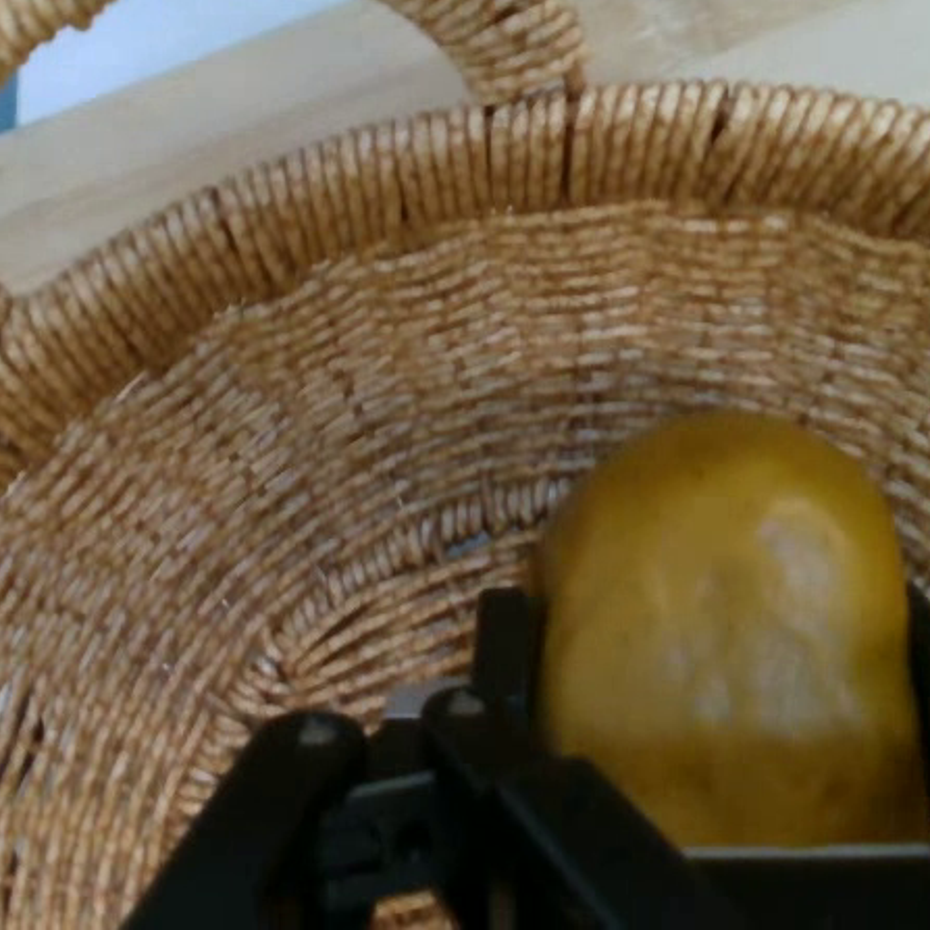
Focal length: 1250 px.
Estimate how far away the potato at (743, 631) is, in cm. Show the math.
Physical size ≈ 4.7 cm
Endpoints: (542, 642), (910, 622)
Apparent size = √((910 − 542)² + (642 − 622)²) = 369 px
Depth = focal length × physical size ÷ apparent size = 1250 × 4.7 ÷ 369 = 15.9 cm
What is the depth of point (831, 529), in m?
0.160
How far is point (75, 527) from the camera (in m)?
0.216
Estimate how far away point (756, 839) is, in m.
0.148
